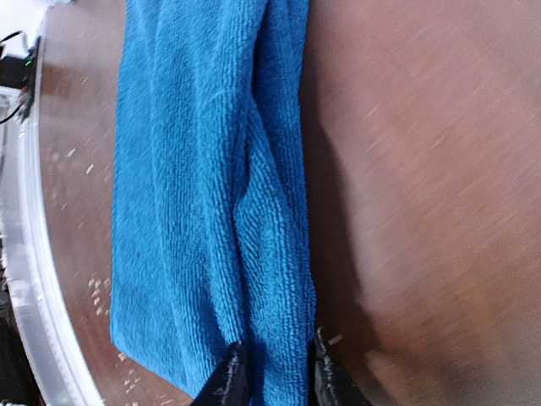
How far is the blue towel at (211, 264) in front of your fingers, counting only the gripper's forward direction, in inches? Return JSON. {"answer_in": 0.6}
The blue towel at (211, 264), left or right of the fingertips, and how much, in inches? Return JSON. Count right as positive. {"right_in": -0.9}
